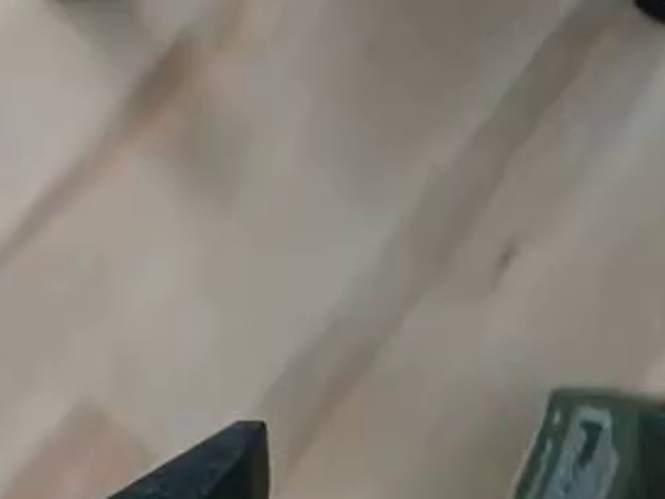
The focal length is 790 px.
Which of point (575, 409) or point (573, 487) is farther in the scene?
point (575, 409)

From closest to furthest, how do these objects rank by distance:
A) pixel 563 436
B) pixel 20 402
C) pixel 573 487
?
pixel 573 487
pixel 563 436
pixel 20 402

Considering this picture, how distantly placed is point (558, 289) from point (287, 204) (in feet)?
0.277

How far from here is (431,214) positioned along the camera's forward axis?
236 millimetres

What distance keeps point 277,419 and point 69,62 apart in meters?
0.121

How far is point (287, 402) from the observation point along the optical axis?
22.8 centimetres

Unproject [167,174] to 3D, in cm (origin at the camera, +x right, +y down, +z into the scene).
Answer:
(-4.8, -2.1, 23.6)

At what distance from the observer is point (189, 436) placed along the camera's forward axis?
22.6cm

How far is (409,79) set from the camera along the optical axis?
242 millimetres

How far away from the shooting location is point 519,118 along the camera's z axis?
24.0 centimetres

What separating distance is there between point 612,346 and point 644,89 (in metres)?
0.079

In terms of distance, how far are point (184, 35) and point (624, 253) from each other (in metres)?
0.147

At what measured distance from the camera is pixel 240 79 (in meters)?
0.241

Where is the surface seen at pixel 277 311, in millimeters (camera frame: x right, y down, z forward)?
(-16, 18, 231)

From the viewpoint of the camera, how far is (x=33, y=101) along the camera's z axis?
239 millimetres

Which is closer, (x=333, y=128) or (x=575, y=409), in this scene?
(x=575, y=409)

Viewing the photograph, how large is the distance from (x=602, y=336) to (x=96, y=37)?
17.4cm

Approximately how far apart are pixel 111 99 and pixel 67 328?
6.8cm

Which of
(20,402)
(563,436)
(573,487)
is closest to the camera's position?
(573,487)

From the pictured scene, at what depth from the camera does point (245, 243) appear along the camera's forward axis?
0.767 ft

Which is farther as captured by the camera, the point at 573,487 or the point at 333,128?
the point at 333,128

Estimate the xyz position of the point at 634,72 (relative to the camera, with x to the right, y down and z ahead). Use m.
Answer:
(0.093, -0.054, 0.243)

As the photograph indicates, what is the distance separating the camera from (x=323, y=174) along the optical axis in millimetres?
237
